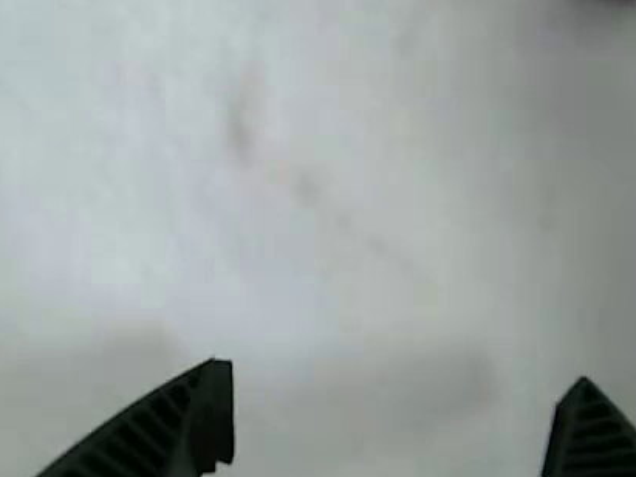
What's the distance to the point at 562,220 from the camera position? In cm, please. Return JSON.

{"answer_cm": 14.2}

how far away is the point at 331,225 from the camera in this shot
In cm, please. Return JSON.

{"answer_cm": 14.2}

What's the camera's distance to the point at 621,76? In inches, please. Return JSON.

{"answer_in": 5.8}

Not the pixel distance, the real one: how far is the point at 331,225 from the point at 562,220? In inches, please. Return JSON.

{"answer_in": 1.8}

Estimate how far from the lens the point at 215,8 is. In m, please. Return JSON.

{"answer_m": 0.149}

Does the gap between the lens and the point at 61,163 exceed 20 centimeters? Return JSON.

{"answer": false}

